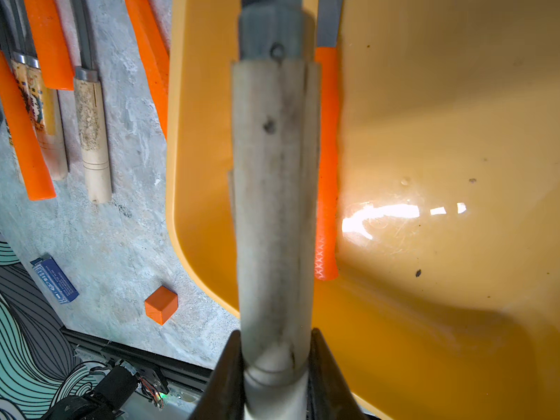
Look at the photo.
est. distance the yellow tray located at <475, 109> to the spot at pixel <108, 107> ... 29.9 cm.
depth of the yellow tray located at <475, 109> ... 12.3 cm.
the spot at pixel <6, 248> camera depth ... 55.5 cm.
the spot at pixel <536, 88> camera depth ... 11.3 cm.
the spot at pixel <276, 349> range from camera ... 6.4 cm.
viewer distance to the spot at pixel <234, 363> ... 6.9 cm.
